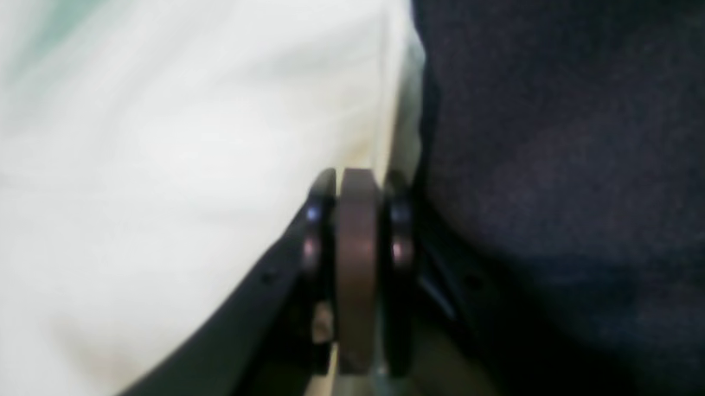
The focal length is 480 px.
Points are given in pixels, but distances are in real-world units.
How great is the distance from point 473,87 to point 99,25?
0.375 feet

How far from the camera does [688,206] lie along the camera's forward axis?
4.19 inches

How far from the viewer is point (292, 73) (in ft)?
0.439

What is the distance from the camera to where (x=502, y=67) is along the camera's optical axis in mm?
119

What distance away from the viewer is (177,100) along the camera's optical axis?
0.144 metres

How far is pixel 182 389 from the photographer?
0.197 ft

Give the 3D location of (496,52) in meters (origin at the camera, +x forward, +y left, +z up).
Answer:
(0.120, -0.036, 0.036)

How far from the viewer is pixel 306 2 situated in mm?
132

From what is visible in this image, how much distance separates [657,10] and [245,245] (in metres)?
0.118

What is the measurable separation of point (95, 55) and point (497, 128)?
0.122 m

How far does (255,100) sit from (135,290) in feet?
0.227

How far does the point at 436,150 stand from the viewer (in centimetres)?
12.3

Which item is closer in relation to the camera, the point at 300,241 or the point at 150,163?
the point at 300,241

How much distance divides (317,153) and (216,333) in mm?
70

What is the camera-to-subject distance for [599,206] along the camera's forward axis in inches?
4.40

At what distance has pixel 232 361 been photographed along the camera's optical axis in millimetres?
64

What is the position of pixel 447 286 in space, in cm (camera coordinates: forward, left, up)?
(7.9, -1.6, -1.5)

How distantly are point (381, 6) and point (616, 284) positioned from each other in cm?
9.1

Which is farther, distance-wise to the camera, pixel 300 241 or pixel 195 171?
pixel 195 171

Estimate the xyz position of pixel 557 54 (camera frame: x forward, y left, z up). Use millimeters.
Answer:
(116, -49, 34)

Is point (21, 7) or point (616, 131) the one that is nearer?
point (616, 131)
